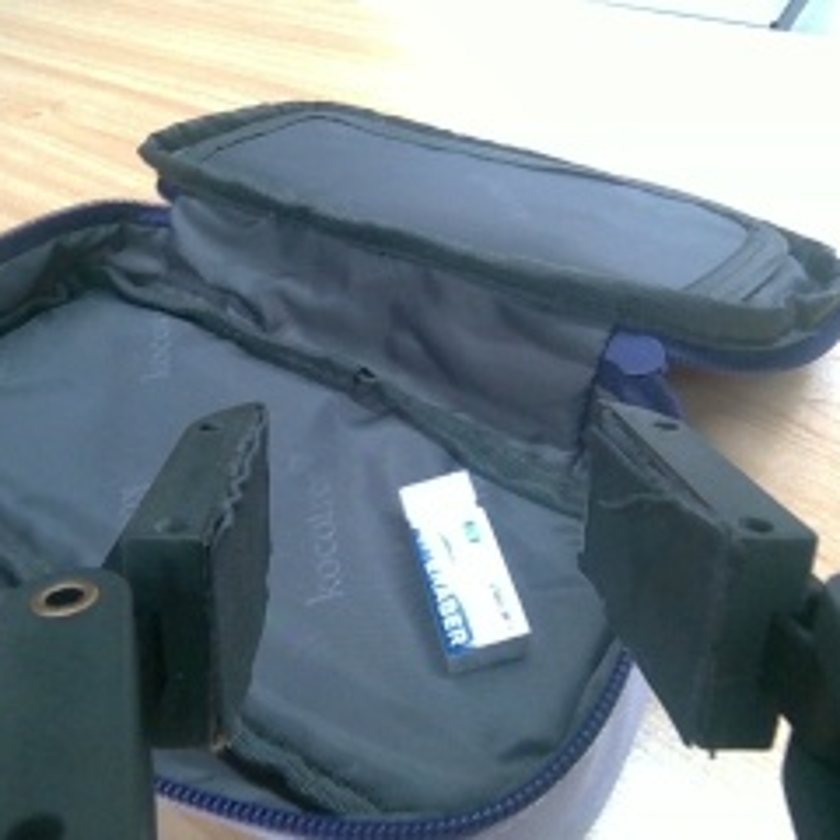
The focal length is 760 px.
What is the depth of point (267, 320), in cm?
23.6
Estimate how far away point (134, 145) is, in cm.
33.5
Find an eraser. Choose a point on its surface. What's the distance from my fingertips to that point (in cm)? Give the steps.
Where the fingertips would meet: at (426, 463), depth ≈ 11.2 cm
Eraser: at (463, 575), depth ≈ 16.4 cm
Forward = object depth − fingertip depth = 16.4 − 11.2 = 5.2 cm
Right of the fingertips ≈ 1.2 cm
Down from the fingertips ≈ 2.7 cm
Distance = √(forward² + right² + down²) = √(5.2² + 1.2² + 2.7²) = 6.0 cm
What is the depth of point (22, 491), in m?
0.200
